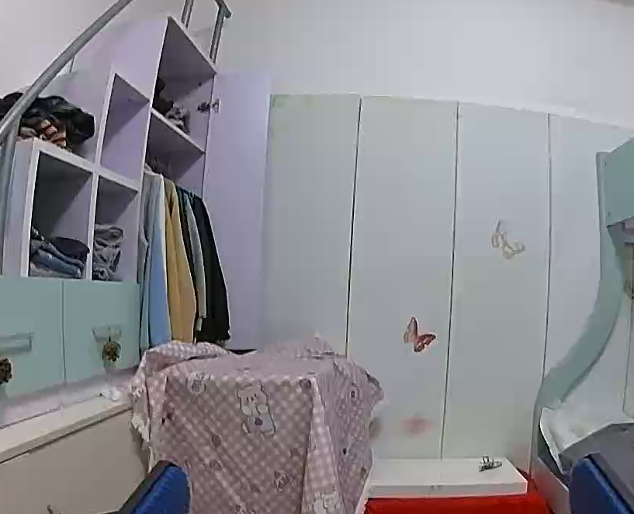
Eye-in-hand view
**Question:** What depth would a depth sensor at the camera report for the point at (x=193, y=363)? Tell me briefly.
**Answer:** The camera is 1.26m from the point at (x=193, y=363).

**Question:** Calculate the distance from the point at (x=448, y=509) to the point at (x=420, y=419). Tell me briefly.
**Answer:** Just about 0.44m.

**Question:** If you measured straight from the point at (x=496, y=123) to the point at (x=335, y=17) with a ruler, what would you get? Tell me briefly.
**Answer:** Approximately 0.86m.

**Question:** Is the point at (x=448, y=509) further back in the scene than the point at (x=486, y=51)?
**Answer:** no

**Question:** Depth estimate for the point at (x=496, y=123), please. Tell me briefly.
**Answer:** Around 1.83m.

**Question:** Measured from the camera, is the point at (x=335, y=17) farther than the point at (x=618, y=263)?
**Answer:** yes

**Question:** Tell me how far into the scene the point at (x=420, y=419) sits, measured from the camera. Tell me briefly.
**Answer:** Roughly 1.75m from the viewpoint.

